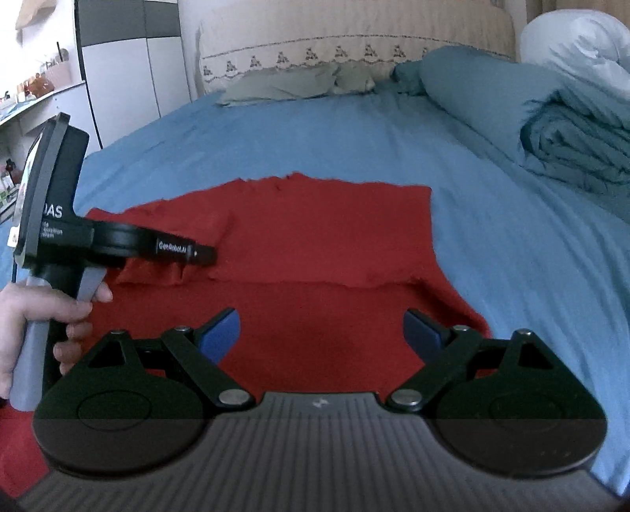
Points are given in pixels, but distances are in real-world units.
Prompt: Work out how far the point at (373, 145) is from the point at (467, 251).
Response: around 0.342 m

Prompt: What distance separates the point at (188, 38) from the camera?
Response: around 1.198 m

Prompt: Compare the depth of the point at (92, 99) and the point at (552, 271); which is closer to the camera?
Response: the point at (552, 271)

